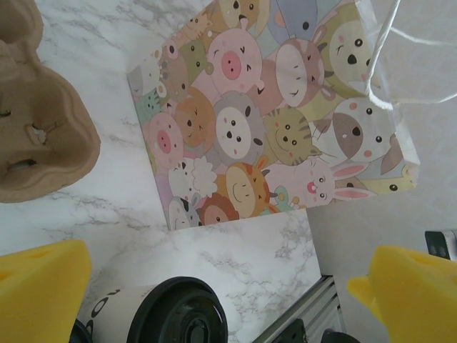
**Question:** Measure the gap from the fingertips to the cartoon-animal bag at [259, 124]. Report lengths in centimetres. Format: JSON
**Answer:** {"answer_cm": 17.8}

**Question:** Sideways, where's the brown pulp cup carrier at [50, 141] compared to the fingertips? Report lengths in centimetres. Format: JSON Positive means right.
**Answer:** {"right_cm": -16.6}

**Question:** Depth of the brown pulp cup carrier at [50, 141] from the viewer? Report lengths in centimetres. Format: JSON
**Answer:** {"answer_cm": 25.4}

